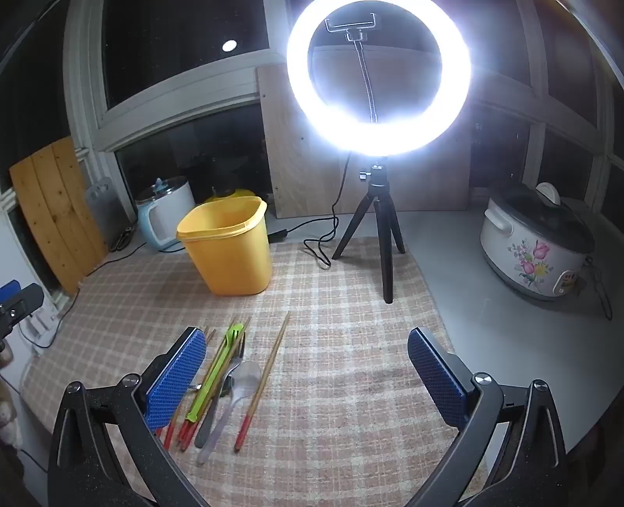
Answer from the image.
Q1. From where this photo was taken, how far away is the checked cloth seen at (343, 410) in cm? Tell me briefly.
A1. It's roughly 23.8 centimeters from the lens.

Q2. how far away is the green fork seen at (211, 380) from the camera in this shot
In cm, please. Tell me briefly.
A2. About 27.6 centimeters.

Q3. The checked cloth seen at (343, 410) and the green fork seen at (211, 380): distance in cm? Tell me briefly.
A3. Close to 17.6 centimeters.

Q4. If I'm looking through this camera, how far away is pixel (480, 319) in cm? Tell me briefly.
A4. That's 30.4 centimeters.

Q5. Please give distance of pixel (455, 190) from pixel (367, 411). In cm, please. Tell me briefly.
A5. It's about 59.7 centimeters.

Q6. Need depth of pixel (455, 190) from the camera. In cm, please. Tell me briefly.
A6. It's 55.7 centimeters away.

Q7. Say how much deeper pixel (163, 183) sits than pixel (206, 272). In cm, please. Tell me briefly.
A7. Around 18.7 centimeters, I think.

